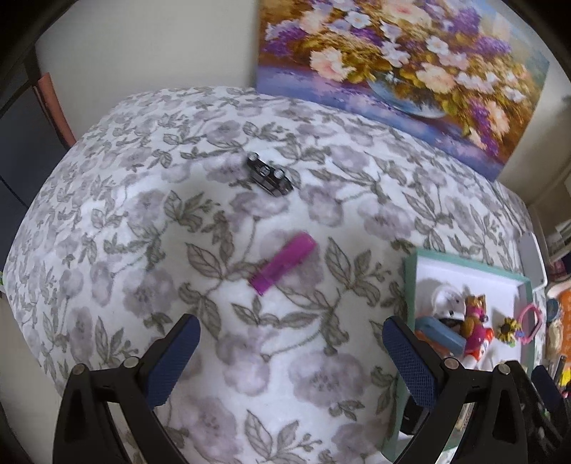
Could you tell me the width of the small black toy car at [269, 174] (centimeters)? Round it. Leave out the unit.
3

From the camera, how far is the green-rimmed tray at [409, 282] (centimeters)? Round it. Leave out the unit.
21

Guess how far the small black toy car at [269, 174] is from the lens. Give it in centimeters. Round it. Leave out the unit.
24

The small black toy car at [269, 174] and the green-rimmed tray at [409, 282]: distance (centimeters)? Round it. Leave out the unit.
20

